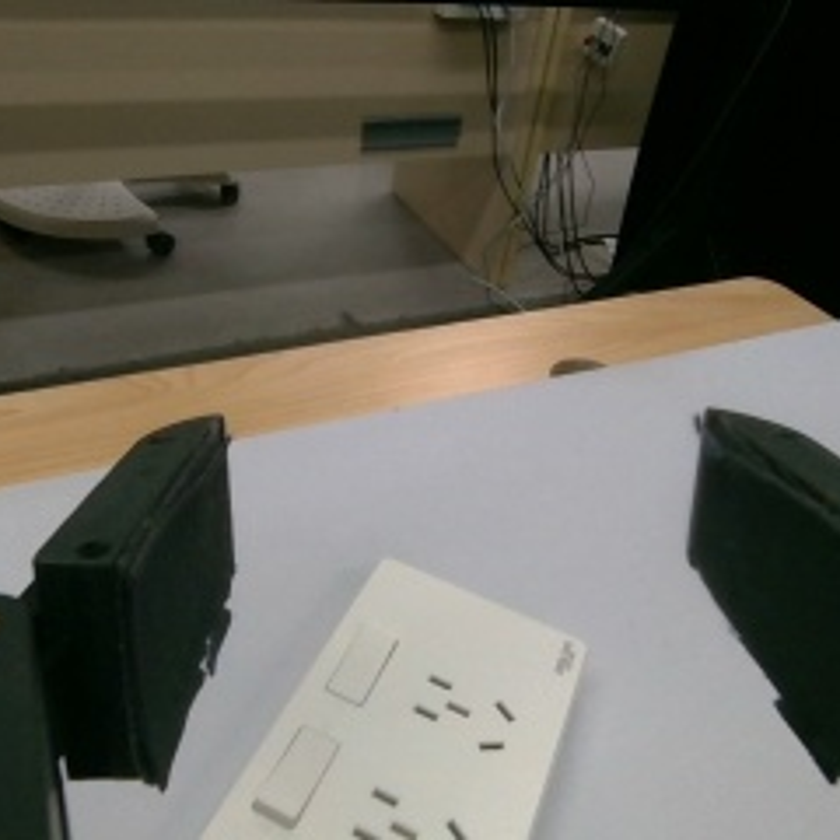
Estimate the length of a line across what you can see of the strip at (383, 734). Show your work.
Actual span ≈ 8.4 cm
Edge pixels: (292, 697), (541, 800)
Apparent span = √((541 - 292)² + (800 - 697)²) = 269 px
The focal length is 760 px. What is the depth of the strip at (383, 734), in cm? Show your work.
Distance from the camera = focal length × actual span / apparent span = 760 × 8.4 / 269 = 23.7 cm
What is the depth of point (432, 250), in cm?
193.8
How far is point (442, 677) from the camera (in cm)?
26.0
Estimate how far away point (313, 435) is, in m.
0.389
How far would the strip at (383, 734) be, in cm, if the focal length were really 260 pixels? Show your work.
Distance from the camera = focal length × actual span / apparent span = 260 × 8.4 / 269 = 8.1 cm
